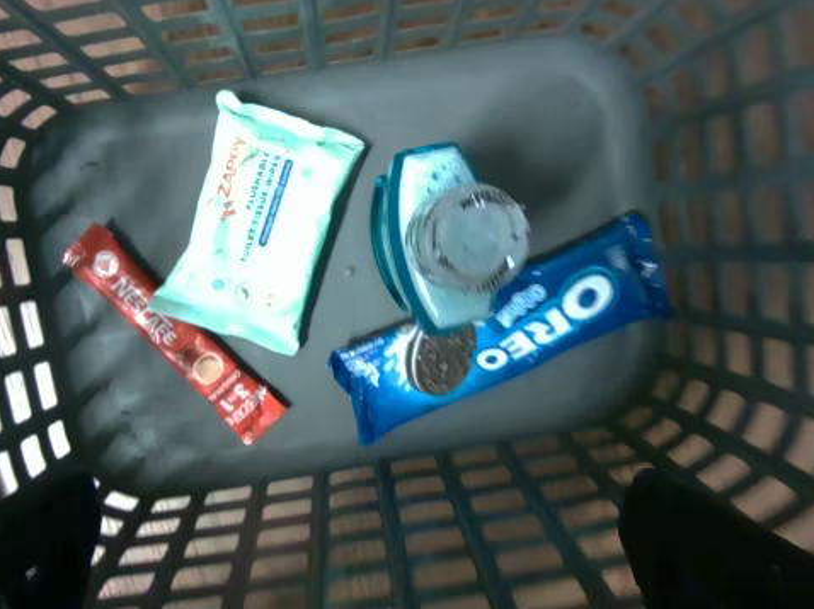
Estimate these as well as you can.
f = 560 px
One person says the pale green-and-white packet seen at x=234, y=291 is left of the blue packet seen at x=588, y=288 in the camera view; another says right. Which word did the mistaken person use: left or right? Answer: right
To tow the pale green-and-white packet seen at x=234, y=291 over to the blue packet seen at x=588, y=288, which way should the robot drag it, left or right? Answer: right
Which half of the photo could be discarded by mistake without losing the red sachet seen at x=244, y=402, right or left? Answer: right
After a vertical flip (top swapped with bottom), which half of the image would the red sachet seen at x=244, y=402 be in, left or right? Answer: left
